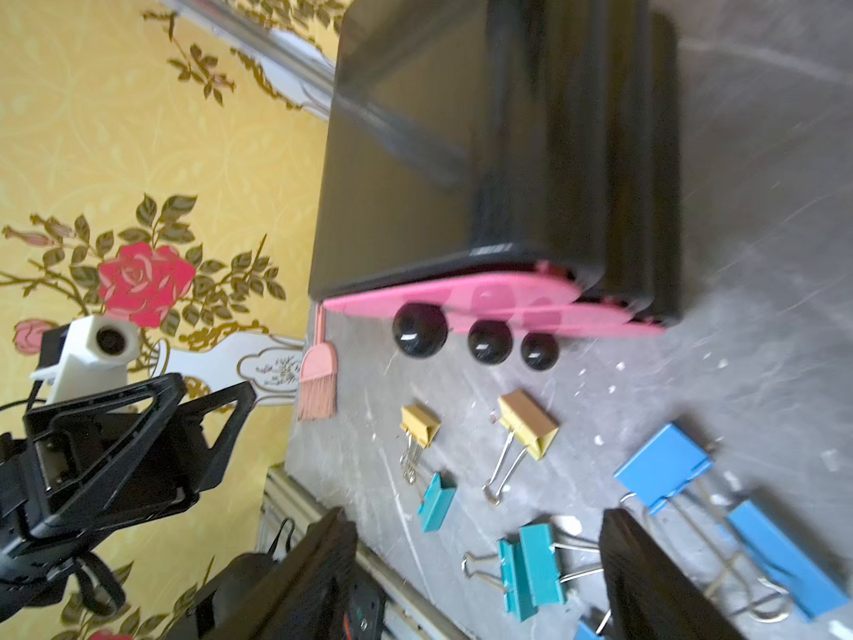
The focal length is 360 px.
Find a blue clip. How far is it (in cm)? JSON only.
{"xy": [671, 461], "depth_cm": 22.6}
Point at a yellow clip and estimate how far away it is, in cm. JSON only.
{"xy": [525, 418], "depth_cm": 29.8}
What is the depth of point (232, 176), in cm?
64.0
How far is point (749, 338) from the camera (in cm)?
22.3
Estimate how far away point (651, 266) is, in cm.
19.2
